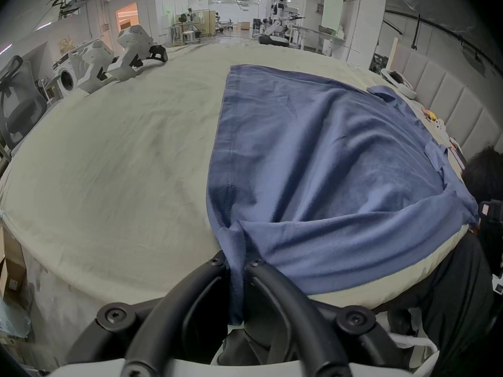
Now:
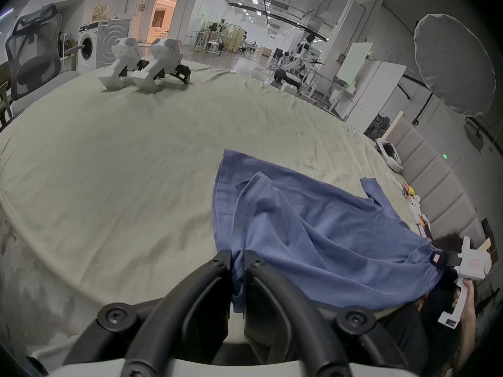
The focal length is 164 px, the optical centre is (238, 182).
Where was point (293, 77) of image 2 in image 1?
[279, 39]
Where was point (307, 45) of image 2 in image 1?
[281, 4]
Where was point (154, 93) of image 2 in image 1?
[133, 77]
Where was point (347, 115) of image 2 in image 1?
[345, 60]
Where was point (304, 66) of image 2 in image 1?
[286, 26]
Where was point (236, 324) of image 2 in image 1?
hidden
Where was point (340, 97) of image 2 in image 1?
[332, 46]
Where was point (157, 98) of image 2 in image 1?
[137, 78]
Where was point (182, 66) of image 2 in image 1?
[155, 46]
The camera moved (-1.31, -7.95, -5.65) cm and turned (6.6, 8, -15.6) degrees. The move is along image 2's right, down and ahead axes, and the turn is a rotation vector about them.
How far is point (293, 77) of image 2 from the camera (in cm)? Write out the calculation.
Match in image 1: (279, 39)
Lens distortion: too large to triangulate
Depth by eye ≈ 328.1 cm
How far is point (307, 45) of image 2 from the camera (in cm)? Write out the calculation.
Match in image 1: (281, 4)
Lens distortion: too large to triangulate
Depth by eye ≈ 269.4 cm
